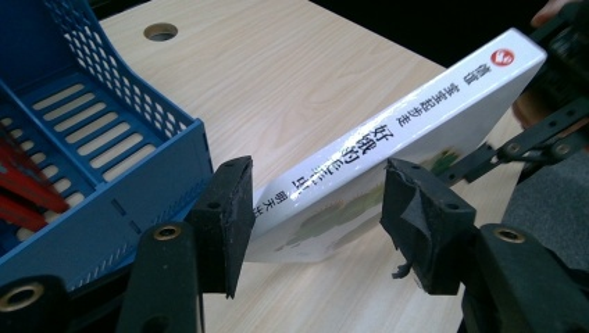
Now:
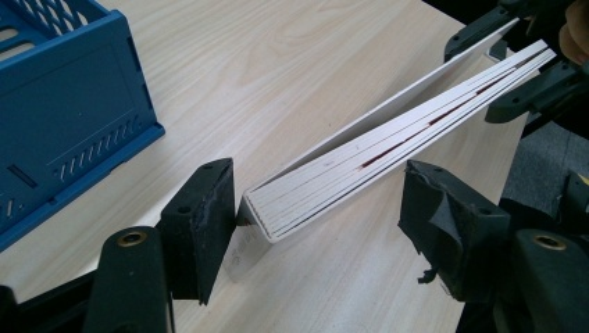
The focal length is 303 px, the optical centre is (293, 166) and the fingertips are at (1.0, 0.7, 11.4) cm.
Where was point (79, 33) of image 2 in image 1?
[178, 138]
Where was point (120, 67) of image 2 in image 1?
[196, 151]
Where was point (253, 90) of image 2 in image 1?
[286, 151]
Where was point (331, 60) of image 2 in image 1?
[349, 121]
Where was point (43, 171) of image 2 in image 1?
[146, 223]
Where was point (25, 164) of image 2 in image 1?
[138, 220]
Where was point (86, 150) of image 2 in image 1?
[171, 206]
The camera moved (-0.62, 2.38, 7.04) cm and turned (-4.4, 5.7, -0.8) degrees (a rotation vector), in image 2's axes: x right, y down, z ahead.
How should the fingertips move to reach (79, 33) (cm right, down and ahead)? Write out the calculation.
Match in image 1: (178, 138)
Lens distortion: small
With the camera's turn undone = (178, 138) rotated by (4.4, -5.7, 0.8) degrees = (141, 111)
Disparity in y = 111 - 33 = 78 px
Pixels from centre = 111 - 166 = -55 px
Depth = (focal length * move down - pixels from centre * move ahead) / disparity = (303 * 2.38 - (-55) * 7.04) / 78 = (721.14 - (-387.2)) / 78 = 1108.34 / 78 = 14.2 cm
Right of the camera ~ -10.2 cm
Down from the camera ~ -6.3 cm
From the fingertips = (right, down, depth) - fingertips = (-10.2, -6.3, 14.2) - (1.0, 0.7, 11.4) = (-11.2, -7.0, 2.8) cm
If I closed now, would that point be between the fingertips? no
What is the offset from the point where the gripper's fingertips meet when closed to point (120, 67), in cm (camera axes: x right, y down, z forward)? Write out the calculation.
Match in image 1: (196, 151)
Lens distortion: small
With the camera's turn undone = (196, 151) rotated by (4.4, -5.7, 0.8) degrees = (161, 125)
Disparity in y = 125 - 67 = 58 px
Pixels from centre = 125 - 166 = -41 px
Depth = (focal length * move down - pixels from centre * move ahead) / disparity = (303 * 2.38 - (-41) * 7.04) / 58 = (721.14 - (-288.64)) / 58 = 1009.78 / 58 = 17.4 cm
Right of the camera ~ -10.1 cm
Down from the camera ~ -5.8 cm
From the fingertips = (right, down, depth) - fingertips = (-10.1, -5.8, 17.4) - (1.0, 0.7, 11.4) = (-11.1, -6.5, 6.0) cm
If I closed now, would that point be between the fingertips? no
